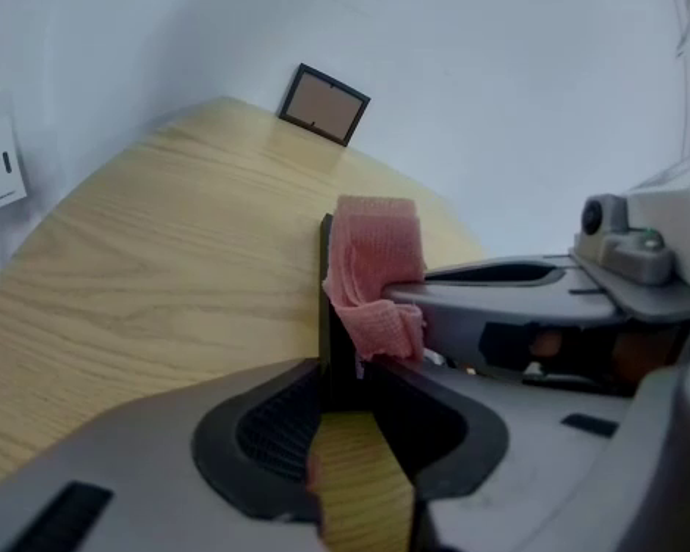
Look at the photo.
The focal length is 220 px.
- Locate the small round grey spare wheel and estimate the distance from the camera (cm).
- No small round grey spare wheel in view, so I can't say.
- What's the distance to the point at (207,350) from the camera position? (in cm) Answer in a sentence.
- The depth is 9.5 cm.
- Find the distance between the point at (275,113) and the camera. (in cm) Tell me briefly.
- Somewhere near 35.3 cm.
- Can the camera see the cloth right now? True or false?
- True.
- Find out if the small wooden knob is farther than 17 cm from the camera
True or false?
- I can't find the small wooden knob in this picture.
